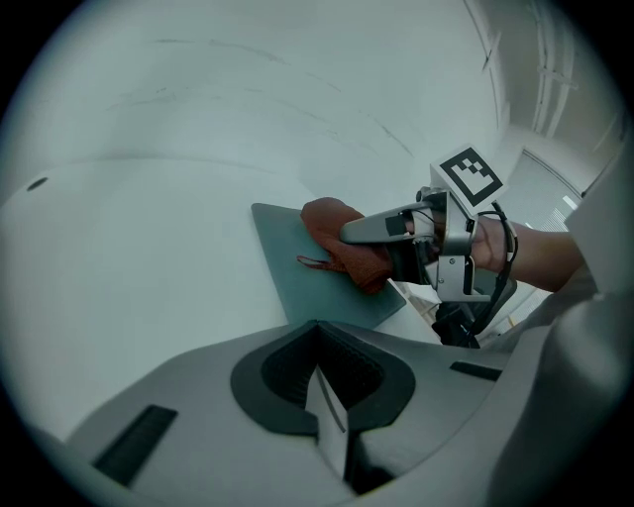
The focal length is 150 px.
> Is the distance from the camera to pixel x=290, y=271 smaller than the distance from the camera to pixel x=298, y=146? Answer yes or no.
yes
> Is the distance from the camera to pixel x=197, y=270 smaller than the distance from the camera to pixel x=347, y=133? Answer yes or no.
yes
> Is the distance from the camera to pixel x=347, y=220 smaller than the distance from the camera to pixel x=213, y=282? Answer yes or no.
no
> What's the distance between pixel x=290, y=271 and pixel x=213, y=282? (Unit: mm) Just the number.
79
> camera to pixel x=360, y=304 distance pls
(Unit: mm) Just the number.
163
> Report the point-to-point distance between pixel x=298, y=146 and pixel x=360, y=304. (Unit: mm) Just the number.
477
